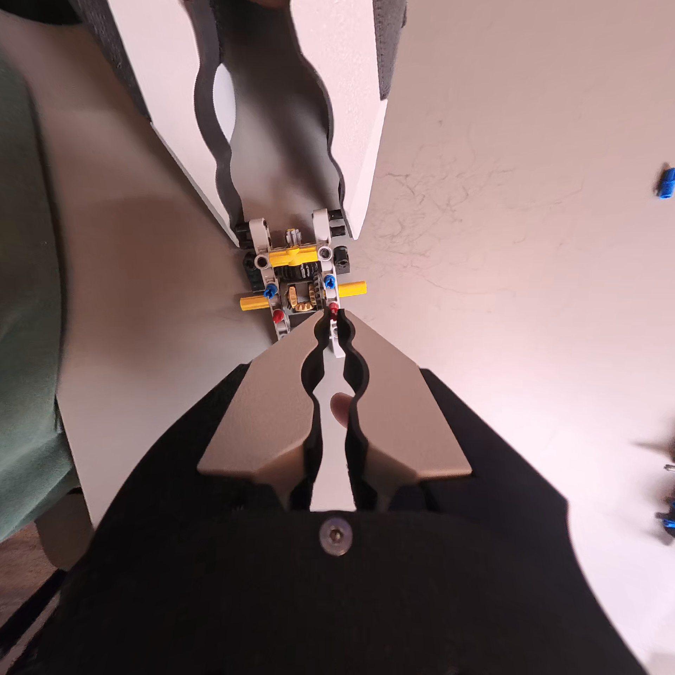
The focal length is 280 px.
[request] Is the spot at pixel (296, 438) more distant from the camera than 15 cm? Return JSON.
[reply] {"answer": false}
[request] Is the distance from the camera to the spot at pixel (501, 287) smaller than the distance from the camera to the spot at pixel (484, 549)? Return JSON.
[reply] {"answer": false}
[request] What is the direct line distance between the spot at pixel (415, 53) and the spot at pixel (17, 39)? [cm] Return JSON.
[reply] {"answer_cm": 20.8}
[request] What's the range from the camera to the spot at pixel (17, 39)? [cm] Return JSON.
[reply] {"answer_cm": 14.8}
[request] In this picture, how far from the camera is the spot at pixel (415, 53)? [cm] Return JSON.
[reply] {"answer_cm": 15.1}
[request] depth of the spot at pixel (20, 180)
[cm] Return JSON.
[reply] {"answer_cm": 14.3}
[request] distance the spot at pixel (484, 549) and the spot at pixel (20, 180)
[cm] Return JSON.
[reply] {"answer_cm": 23.7}
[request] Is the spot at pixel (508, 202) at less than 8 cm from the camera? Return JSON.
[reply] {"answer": false}
